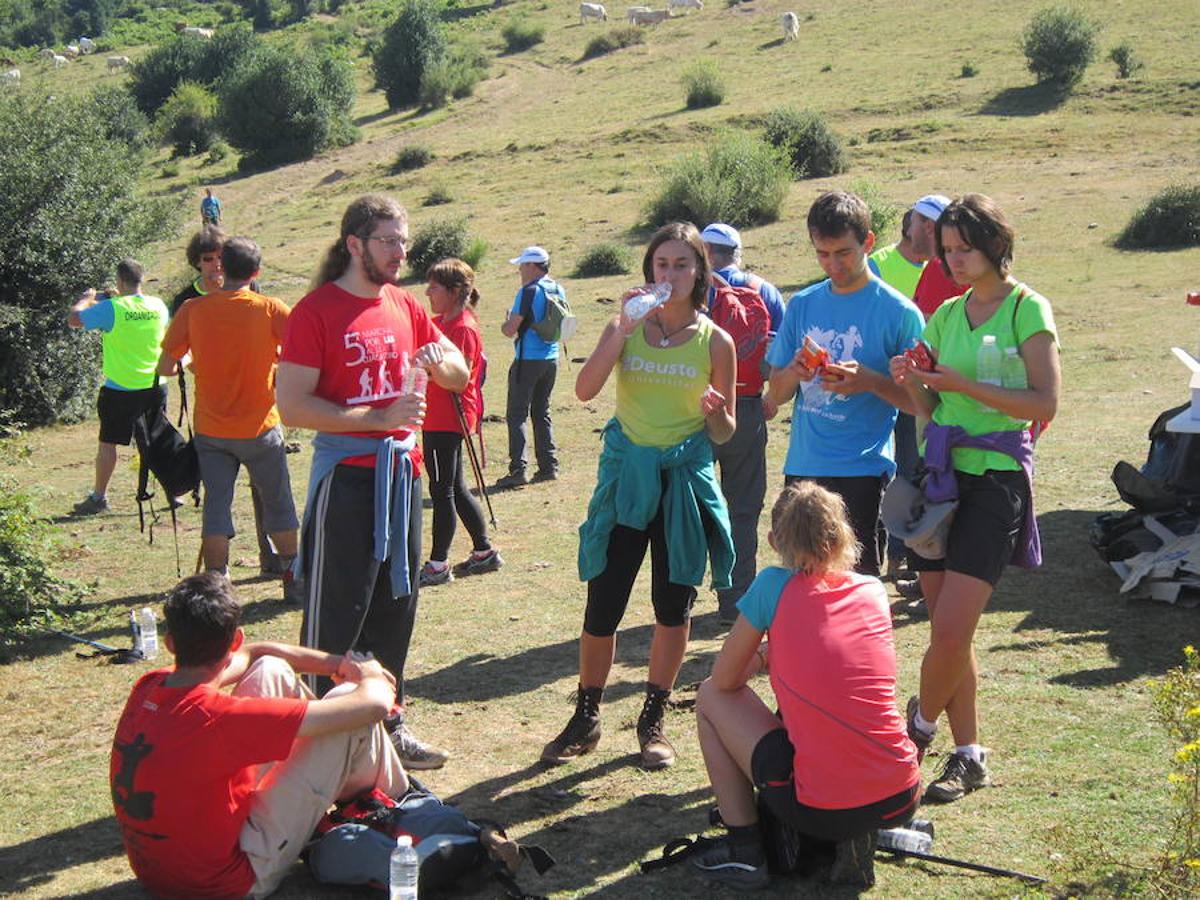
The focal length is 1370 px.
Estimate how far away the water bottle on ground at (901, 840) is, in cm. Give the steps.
Opposite edges: (877, 838), (933, 842)
Physical size ≈ 17.3 cm
Size in pixels = √((933 − 877)² + (842 − 838)²) = 56 px
Depth = focal length × physical size / size in pixels = 1370 × 17.3 / 56 = 423.2 cm
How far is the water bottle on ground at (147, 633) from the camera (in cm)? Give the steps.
Opposite edges: (147, 606), (150, 660)
Physical size ≈ 26.6 cm
Size in pixels = √((150 − 147)² + (660 − 606)²) = 54 px
Depth = focal length × physical size / size in pixels = 1370 × 26.6 / 54 = 674.9 cm
